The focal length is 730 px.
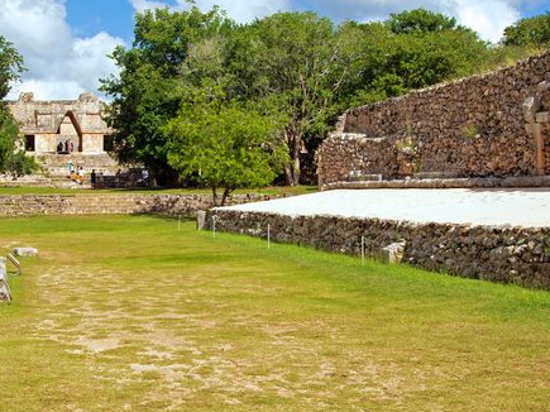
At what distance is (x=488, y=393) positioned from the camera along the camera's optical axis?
579 centimetres

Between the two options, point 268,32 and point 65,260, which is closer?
point 65,260

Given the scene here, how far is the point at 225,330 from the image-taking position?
8224mm

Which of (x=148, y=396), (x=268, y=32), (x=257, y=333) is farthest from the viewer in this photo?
(x=268, y=32)

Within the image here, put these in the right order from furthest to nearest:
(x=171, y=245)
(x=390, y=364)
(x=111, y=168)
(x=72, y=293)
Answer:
(x=111, y=168), (x=171, y=245), (x=72, y=293), (x=390, y=364)

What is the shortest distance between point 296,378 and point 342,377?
38 centimetres

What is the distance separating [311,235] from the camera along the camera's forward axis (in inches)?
736

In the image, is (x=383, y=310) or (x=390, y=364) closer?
(x=390, y=364)

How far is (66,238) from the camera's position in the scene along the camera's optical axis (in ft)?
74.5

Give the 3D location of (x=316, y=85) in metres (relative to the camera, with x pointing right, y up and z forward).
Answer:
(2.53, 7.80, 47.83)

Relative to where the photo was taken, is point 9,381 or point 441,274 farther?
point 441,274

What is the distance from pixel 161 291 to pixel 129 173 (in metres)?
50.1

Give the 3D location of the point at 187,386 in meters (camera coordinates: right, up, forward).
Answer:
(-0.71, -1.44, 5.85)

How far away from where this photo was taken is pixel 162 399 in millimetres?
5455

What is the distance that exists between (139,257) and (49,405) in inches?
469

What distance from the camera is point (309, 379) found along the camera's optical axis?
6150 millimetres

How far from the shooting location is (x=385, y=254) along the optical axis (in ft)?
47.4

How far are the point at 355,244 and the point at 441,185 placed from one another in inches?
236

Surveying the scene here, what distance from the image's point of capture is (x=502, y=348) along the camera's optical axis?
7.30 m

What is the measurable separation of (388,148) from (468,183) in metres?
5.20

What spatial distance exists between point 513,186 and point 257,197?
22.7 meters

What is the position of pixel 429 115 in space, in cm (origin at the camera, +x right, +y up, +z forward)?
(452, 273, 2288)

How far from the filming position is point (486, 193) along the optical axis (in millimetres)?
17926
